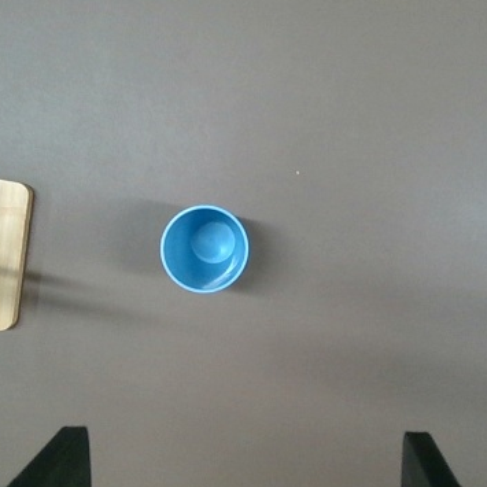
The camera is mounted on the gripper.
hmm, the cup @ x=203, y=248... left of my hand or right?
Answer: Left
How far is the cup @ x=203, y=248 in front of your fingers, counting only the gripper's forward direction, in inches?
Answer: 17 in
